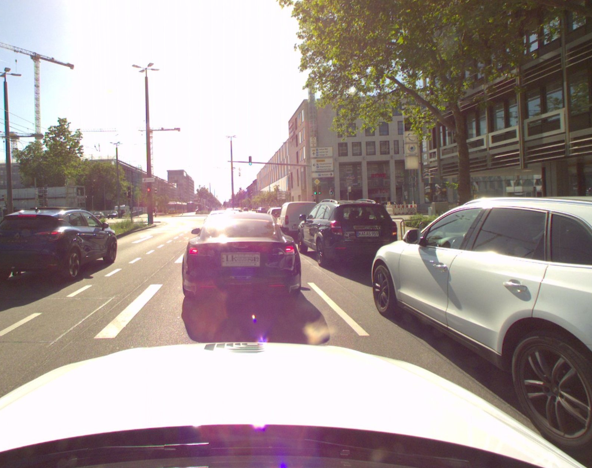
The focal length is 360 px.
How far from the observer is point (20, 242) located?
6071 mm

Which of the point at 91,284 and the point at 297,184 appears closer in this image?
the point at 91,284

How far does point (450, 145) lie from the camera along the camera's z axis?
2748 cm

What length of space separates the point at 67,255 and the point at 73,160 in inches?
447

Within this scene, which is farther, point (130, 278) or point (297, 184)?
point (297, 184)

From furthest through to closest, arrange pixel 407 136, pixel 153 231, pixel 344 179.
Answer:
1. pixel 344 179
2. pixel 407 136
3. pixel 153 231

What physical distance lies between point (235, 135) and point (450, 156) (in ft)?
146

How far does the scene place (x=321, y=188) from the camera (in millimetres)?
72341

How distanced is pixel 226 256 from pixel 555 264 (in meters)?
3.84

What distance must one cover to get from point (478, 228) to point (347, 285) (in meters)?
3.95

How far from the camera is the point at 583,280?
2.61m

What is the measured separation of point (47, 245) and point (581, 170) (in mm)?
27021

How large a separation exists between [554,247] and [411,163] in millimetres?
29515

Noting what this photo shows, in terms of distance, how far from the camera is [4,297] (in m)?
5.61

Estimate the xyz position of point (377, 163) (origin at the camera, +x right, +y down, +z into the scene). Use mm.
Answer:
(14887, -13621, 73233)

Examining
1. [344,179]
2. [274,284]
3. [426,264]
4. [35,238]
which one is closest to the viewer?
[426,264]

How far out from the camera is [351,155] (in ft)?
226

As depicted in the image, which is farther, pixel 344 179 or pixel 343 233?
pixel 344 179

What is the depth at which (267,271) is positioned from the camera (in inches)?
213

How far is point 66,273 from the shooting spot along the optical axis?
670 cm

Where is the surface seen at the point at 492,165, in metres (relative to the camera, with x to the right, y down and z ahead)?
(11.34, -4.15, 23.80)

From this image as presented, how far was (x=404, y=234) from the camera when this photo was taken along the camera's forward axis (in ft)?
15.2

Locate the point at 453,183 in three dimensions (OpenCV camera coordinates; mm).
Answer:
(7914, -2705, 20529)
